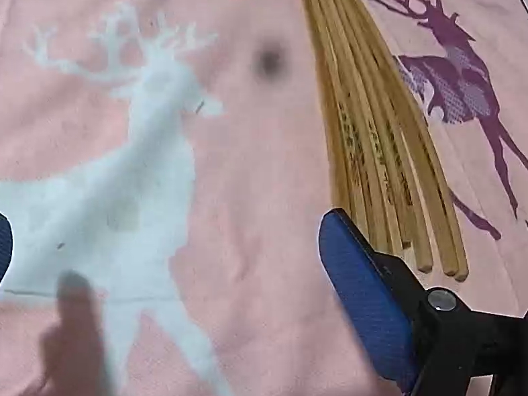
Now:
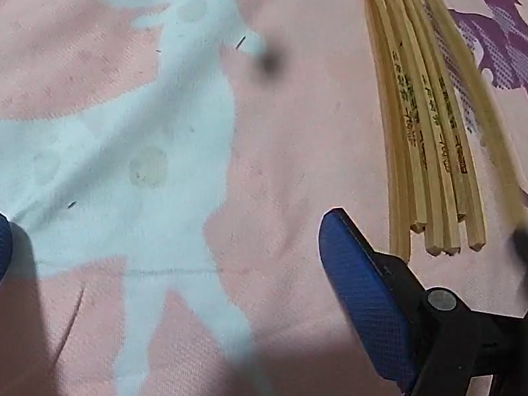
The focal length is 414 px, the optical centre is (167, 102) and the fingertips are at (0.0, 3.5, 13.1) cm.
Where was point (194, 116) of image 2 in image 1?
[159, 171]
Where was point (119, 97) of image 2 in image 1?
[97, 158]
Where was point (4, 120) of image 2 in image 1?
[2, 181]
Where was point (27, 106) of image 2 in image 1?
[21, 169]
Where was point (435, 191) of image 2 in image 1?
[379, 223]
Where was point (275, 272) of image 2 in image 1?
[232, 298]
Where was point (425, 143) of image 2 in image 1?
[370, 181]
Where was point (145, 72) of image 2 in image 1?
[118, 137]
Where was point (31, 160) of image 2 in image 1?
[25, 212]
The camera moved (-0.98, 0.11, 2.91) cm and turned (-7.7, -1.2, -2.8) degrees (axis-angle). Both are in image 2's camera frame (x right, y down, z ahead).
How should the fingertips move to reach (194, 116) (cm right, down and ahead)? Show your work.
In image 1: (159, 171)
Lens distortion: small
Without the rotation = (159, 171) rotated by (7.7, 1.2, 2.8) degrees = (166, 114)
Disparity in x = 166 - 194 = -28 px
Pixels from centre = 166 - 167 = -1 px
Depth = (focal length * move right - pixels from centre * move ahead) / disparity = (414 * (-0.98) - (-1) * 2.91) / (-28) = (-405.72 - (-2.91)) / (-28) = -402.81 / (-28) = 14.4 cm
Right of the camera = (x - centre x) * depth / focal length = (194 - 167) * 14.4 / 414 = 0.9 cm
Down from the camera = (y - centre y) * depth / focal length = (116 - 102) * 14.4 / 414 = 0.5 cm
Offset = (right, down, depth) - fingertips = (0.9, 0.5, 14.4) - (0.0, 3.5, 13.1) = (0.9, -3.0, 1.3) cm
Between the fingers? no
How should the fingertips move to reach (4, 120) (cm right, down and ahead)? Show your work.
In image 1: (2, 181)
Lens distortion: too large to triangulate
Depth by eye: about 13.4 cm
Right of the camera: about -5.6 cm
Down from the camera: about 0.6 cm
Offset = (right, down, depth) - fingertips = (-5.6, 0.6, 13.4) - (0.0, 3.5, 13.1) = (-5.6, -2.9, 0.3) cm
Between the fingers? no
